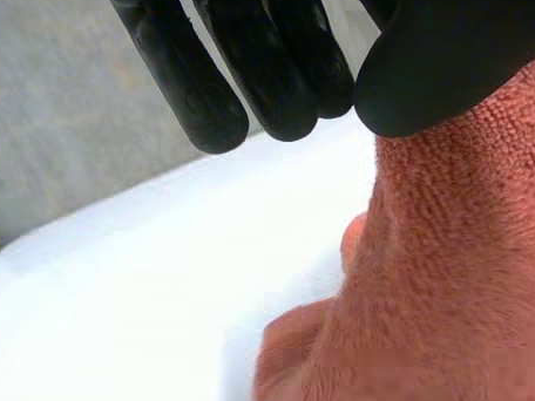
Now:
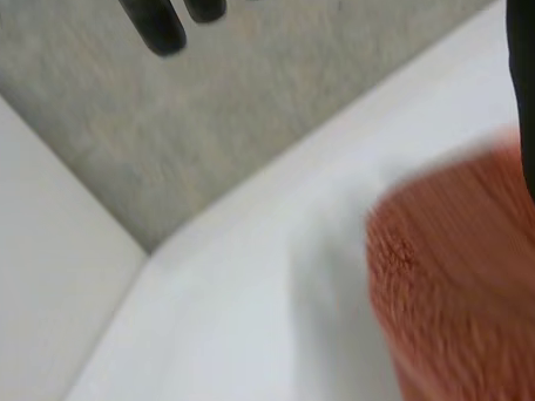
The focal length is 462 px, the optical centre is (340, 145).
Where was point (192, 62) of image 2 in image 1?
[75, 97]
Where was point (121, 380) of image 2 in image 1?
out of view
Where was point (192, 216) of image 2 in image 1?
[47, 221]
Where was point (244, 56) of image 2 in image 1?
[122, 101]
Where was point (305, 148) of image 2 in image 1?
[156, 187]
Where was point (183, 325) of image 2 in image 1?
[15, 326]
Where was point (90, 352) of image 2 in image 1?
out of view
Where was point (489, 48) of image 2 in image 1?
[300, 154]
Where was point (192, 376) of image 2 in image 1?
[14, 367]
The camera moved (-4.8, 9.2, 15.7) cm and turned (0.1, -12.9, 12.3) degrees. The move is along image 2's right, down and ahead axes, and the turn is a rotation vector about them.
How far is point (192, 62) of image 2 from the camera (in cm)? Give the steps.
Match in image 1: (75, 97)
Lens distortion: small
Corrected for the turn = (75, 97) rotated by (-0.1, 12.9, -12.3) degrees = (195, 144)
Parallax in y = 144 - 62 = 82 px
Pixels from centre = 144 - 145 = -1 px
Depth = (focal length * move down - pixels from centre * move ahead) / parallax = (462 * 9.2 - (-1) * 15.7) / 82 = (4250.4 - (-15.7)) / 82 = 4266.1 / 82 = 52.0 cm
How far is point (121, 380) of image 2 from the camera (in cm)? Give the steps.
Match in image 1: out of view, so can't triangulate
Depth by eye ≈ 28.2 cm
